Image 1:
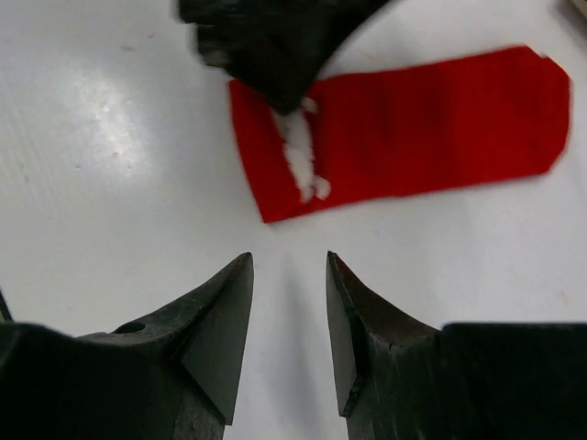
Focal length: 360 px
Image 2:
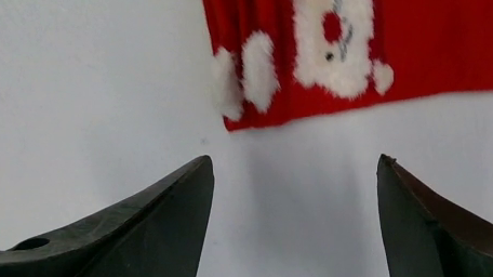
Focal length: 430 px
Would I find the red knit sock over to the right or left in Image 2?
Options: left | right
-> right
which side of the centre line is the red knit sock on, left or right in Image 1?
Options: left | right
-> right
